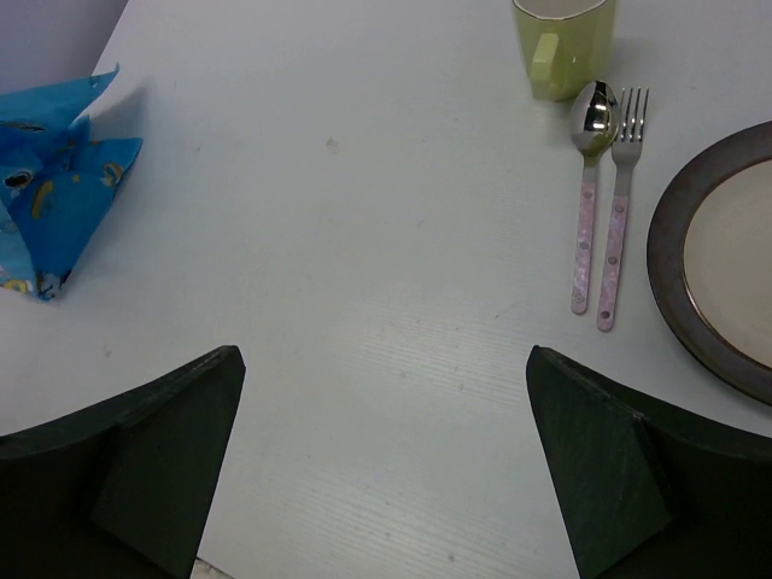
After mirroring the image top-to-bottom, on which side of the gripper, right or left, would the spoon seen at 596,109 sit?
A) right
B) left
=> A
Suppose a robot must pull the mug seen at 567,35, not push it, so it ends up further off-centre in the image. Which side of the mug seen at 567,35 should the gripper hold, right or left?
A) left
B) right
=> B
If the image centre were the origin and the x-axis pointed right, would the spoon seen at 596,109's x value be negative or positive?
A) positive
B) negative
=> A
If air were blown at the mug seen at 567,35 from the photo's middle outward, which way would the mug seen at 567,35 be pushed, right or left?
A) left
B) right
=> B
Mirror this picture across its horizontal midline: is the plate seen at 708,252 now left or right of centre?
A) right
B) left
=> A
